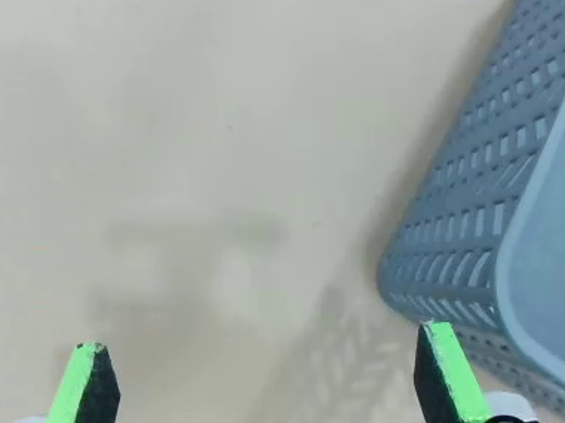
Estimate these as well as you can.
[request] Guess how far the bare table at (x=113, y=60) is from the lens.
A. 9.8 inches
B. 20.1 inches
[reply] A. 9.8 inches
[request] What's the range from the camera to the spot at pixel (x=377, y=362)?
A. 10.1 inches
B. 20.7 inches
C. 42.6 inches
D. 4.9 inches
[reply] A. 10.1 inches
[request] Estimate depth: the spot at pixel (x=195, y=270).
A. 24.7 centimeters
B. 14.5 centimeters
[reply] A. 24.7 centimeters
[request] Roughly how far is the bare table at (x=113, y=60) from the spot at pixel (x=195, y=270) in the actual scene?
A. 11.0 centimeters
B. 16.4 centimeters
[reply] A. 11.0 centimeters
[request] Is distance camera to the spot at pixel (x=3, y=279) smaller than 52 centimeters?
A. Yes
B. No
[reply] A. Yes
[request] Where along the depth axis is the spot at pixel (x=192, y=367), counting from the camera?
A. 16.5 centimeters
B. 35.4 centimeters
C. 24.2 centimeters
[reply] C. 24.2 centimeters
